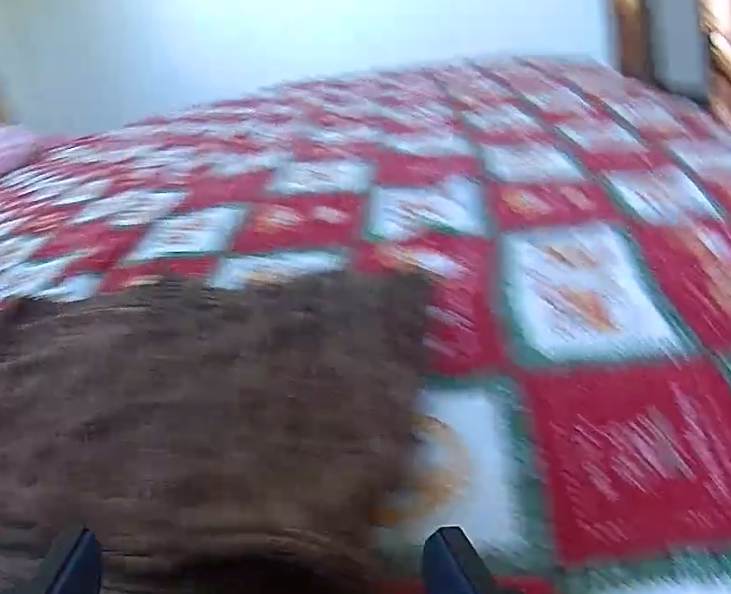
<question>Depth to the surface at 84,189, please.
a) 0.33 m
b) 0.72 m
c) 0.49 m</question>
<answer>b</answer>
<question>Please tell me the depth of the surface at 163,570 as seen from the camera.
a) 0.15 m
b) 0.46 m
c) 0.26 m
d) 0.08 m</question>
<answer>a</answer>
<question>Which of the surface at 291,375 or the surface at 427,206 is the shorter distance from the camera?
a) the surface at 427,206
b) the surface at 291,375</question>
<answer>b</answer>
